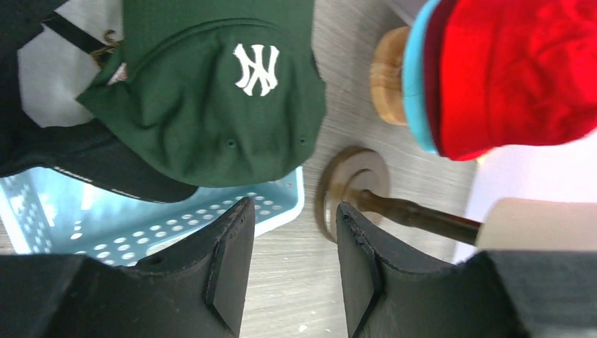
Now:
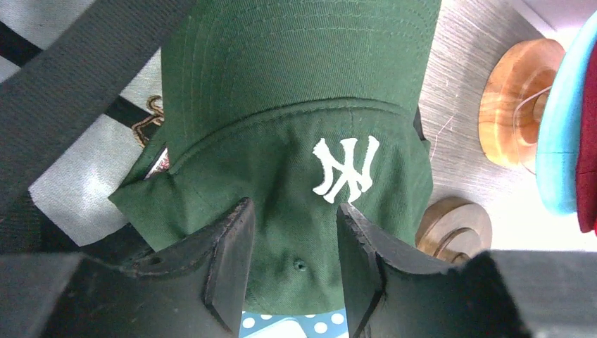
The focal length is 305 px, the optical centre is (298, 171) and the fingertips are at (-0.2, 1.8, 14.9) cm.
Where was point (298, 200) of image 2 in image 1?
[227, 91]
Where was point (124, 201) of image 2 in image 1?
[90, 101]
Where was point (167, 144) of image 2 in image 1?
[125, 57]
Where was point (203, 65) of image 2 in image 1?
out of view
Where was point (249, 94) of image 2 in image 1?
[187, 11]
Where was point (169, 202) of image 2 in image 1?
[127, 101]
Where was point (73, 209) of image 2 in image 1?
[43, 107]
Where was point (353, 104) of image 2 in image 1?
[259, 23]
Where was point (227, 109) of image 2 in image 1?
[173, 26]
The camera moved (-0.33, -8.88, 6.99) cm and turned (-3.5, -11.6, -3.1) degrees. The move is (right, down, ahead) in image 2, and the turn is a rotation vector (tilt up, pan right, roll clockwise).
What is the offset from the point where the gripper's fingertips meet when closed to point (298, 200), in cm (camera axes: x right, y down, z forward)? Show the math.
Match in image 1: (227, 91)
Lens distortion: small
With the camera's turn undone = (227, 91) rotated by (3.5, 11.6, 3.1) degrees = (294, 71)
Shift in y = 71 - 200 = -129 px
Pixels from centre = 71 - 171 = -100 px
Depth = (focal length * move down - pixels from centre * move ahead) / shift = (305 * (-8.88) - (-100) * 6.99) / (-129) = (-2708.4 - (-699)) / (-129) = -2009.4 / (-129) = 15.6 cm
Right of the camera = (x - centre x) * depth / focal length = (298 - 298) * 15.6 / 305 = 0.0 cm
Down from the camera = (y - centre y) * depth / focal length = (200 - 171) * 15.6 / 305 = 1.5 cm
Offset = (right, down, depth) - fingertips = (0.0, 1.5, 15.6) - (-0.2, 1.8, 14.9) = (0.2, -0.3, 0.7) cm
If I closed now, would that point be between the fingertips? maybe
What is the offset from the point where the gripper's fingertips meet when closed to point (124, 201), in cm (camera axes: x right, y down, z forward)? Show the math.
Match in image 1: (90, 101)
Lens distortion: small
With the camera's turn undone = (90, 101) rotated by (3.5, 11.6, 3.1) degrees = (172, 81)
Shift in y = 81 - 201 = -120 px
Pixels from centre = 81 - 171 = -90 px
Depth = (focal length * move down - pixels from centre * move ahead) / shift = (305 * (-8.88) - (-90) * 6.99) / (-120) = (-2708.4 - (-629.1)) / (-120) = -2079.3 / (-120) = 17.3 cm
Right of the camera = (x - centre x) * depth / focal length = (124 - 298) * 17.3 / 305 = -9.9 cm
Down from the camera = (y - centre y) * depth / focal length = (201 - 171) * 17.3 / 305 = 1.7 cm
Offset = (right, down, depth) - fingertips = (-9.9, 1.7, 17.3) - (-0.2, 1.8, 14.9) = (-9.7, -0.1, 2.4) cm
If I closed now, would that point be between the fingertips? no
